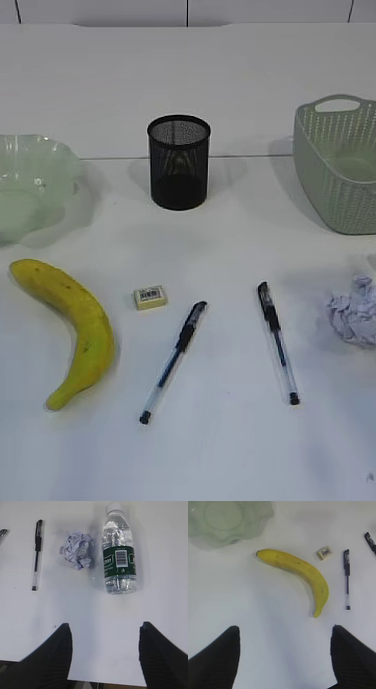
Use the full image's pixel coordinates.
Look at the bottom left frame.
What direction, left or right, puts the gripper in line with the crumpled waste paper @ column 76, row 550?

Left

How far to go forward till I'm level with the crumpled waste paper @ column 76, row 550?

Approximately 247 millimeters

